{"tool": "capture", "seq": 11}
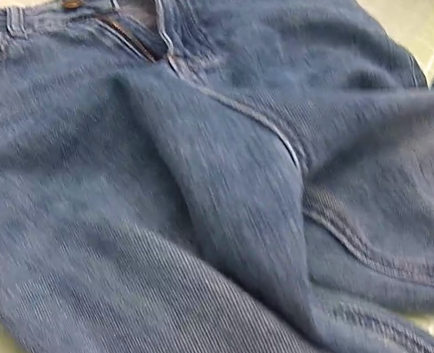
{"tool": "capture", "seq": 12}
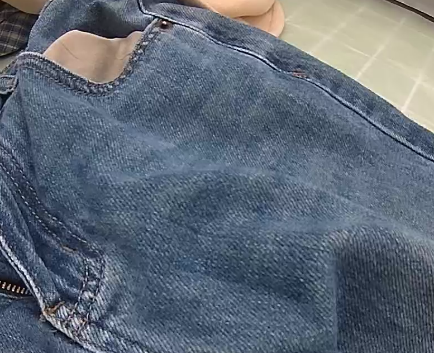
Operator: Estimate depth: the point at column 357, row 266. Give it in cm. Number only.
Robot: 13.2
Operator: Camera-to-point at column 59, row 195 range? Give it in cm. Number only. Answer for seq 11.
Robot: 18.0
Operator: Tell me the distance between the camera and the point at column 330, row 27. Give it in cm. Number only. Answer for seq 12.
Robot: 32.8
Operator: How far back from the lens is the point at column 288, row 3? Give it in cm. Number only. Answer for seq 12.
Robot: 35.4
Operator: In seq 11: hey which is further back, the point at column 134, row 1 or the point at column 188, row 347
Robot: point at column 134, row 1
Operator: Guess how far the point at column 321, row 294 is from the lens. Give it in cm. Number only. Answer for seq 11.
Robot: 16.8
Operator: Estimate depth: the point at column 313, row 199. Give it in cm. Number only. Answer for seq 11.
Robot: 18.6
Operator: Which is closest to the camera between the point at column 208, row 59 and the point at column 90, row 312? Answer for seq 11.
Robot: point at column 90, row 312
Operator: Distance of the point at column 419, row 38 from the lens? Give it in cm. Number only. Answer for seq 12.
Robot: 33.7
